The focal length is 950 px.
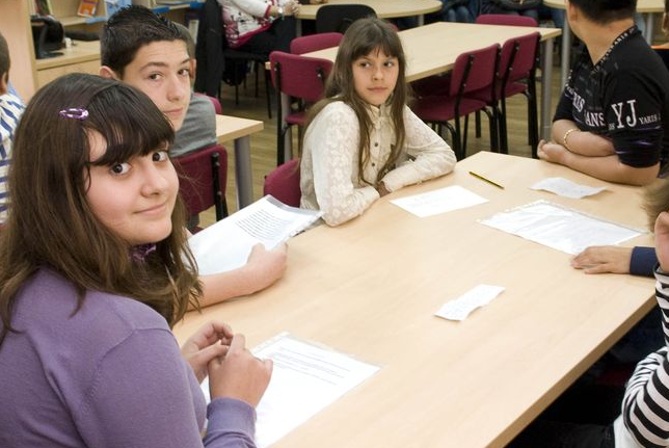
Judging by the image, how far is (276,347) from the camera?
1.67 m

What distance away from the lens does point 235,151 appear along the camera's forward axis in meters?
3.40

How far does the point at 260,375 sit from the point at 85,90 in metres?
0.49

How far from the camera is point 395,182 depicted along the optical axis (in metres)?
2.53

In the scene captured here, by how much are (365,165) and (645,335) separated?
2.83ft

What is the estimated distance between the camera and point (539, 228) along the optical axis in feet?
7.28

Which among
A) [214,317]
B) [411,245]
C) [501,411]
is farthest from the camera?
[411,245]

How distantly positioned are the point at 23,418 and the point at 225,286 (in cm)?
80

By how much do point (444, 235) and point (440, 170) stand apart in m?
0.46

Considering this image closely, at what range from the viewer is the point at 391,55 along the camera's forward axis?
104 inches

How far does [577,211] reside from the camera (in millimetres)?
2343

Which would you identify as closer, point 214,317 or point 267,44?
point 214,317

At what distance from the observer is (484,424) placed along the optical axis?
4.69 feet

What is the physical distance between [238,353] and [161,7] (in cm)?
603

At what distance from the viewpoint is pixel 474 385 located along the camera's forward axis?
1.54m

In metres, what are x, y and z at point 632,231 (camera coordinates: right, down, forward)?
(0.69, 0.02, 2.18)

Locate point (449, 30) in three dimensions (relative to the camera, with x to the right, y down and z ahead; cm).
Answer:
(70, -118, 575)

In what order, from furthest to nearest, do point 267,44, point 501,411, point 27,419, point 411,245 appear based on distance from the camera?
1. point 267,44
2. point 411,245
3. point 501,411
4. point 27,419

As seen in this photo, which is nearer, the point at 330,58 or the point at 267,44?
the point at 330,58

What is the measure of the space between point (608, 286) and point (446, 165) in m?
0.84

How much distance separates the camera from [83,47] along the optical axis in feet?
18.9

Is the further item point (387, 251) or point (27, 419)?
point (387, 251)

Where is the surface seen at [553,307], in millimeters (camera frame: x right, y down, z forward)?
(416, 158, 1807)
